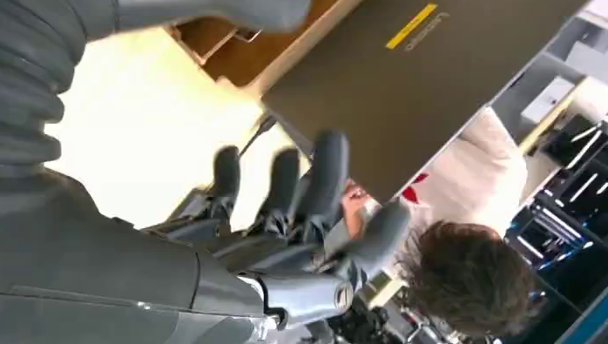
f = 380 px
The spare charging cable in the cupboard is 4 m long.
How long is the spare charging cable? The spare charging cable is 4 m long.
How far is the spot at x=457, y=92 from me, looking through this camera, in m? 0.343 metres
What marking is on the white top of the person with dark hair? A red mark
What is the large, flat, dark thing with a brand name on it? A laptop
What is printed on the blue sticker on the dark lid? The sticker is yellow, not blue; its print isn't readable.
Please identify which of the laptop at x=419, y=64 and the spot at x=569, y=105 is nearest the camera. the laptop at x=419, y=64
